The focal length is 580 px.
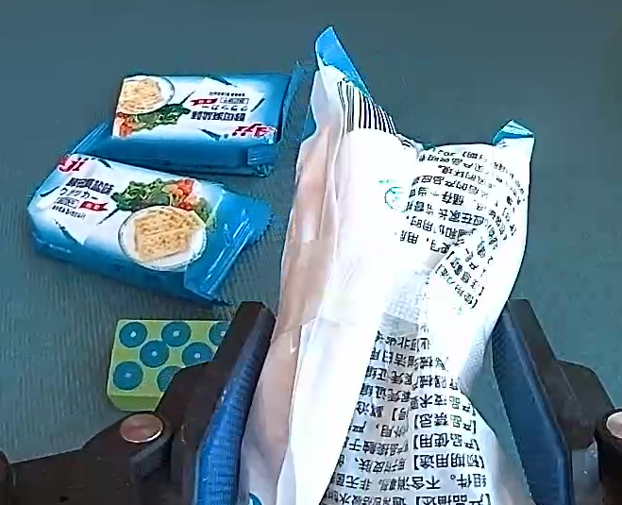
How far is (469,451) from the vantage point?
0.086 m

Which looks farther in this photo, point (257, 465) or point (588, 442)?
point (257, 465)

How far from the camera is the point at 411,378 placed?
9.5 cm

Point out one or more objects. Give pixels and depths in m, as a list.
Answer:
- table [8, 85]: 0.308 m
- soft white bag [393, 302]: 0.101 m

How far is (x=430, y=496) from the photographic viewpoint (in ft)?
0.278

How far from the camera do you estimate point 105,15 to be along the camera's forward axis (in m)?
0.348

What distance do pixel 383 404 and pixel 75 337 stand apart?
0.151 meters

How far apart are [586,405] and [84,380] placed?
6.76 inches

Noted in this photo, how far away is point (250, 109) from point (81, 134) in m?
0.096

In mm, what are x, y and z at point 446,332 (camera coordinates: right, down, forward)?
(23, 14, 99)

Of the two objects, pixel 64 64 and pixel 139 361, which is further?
pixel 64 64

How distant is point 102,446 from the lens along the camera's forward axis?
0.254 ft

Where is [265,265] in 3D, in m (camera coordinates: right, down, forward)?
(-0.017, 0.005, 0.225)

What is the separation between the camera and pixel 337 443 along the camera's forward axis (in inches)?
3.63

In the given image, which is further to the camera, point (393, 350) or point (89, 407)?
point (89, 407)

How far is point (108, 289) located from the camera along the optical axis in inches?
8.68

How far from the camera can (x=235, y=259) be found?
22.3 centimetres

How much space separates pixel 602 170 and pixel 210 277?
0.595 ft
